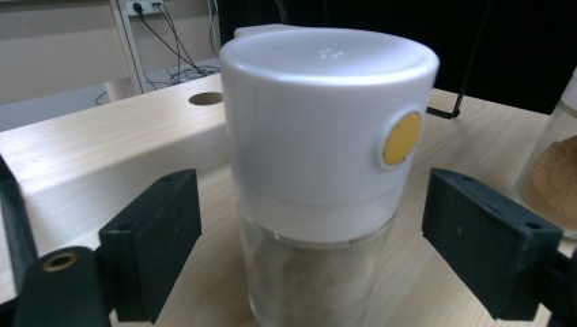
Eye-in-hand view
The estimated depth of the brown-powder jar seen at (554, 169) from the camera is 208 mm.
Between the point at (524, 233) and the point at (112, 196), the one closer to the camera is the point at (524, 233).
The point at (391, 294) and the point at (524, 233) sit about 152 mm from each other.
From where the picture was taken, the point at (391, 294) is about 198 mm away.
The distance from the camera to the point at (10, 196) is 270 mm.
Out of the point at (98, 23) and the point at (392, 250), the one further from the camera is the point at (98, 23).
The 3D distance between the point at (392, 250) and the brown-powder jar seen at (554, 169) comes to 127 mm.
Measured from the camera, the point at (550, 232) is 64 mm away.
